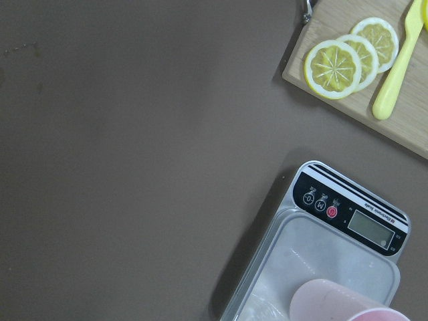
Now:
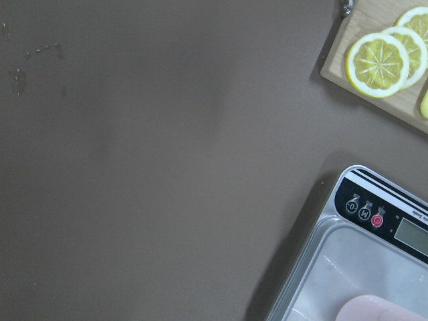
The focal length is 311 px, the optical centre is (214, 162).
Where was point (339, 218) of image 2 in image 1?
[297, 209]
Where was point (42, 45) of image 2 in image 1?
[20, 44]
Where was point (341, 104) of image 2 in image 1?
[301, 105]
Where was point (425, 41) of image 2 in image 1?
[377, 48]
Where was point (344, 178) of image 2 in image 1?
[302, 173]
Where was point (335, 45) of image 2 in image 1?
[295, 50]
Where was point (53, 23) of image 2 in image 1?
[30, 23]
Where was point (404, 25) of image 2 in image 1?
[357, 34]
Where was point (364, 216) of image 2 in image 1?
[320, 207]
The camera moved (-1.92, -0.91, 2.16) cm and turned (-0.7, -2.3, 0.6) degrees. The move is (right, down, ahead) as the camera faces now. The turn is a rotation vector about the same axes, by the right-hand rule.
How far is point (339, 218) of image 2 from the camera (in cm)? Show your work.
Same point in image 1: (297, 209)
Lens distortion: small
With the camera's turn undone = (297, 209) rotated by (0.7, 2.3, -0.6) degrees = (311, 205)
Disparity in x = 311 - 339 = -28 px
Pixels from centre = 311 - 214 = 97 px
Depth = (focal length · move right - pixels from centre · move ahead) / disparity = (311 · (-1.92) - 97 · 2.16) / (-28) = (-597.12 - 209.52) / (-28) = -806.64 / (-28) = 28.8 cm
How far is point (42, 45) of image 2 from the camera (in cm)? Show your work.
Same point in image 1: (20, 44)
Lens distortion: small
With the camera's turn undone = (20, 44) rotated by (0.7, 2.3, -0.6) degrees = (35, 44)
Disparity in x = 35 - 42 = -7 px, too small to triangulate
Depth by eye ≈ 26.2 cm
